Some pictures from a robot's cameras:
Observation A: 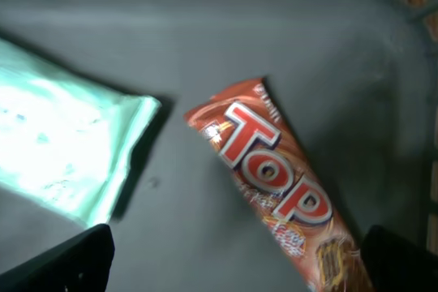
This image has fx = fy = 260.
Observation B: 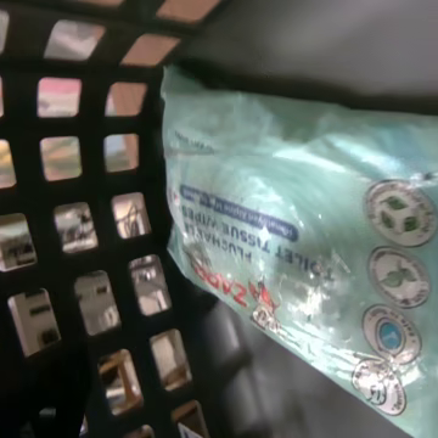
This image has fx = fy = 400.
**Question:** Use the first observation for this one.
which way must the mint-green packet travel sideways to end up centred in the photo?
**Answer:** right

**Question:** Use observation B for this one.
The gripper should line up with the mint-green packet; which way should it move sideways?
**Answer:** right

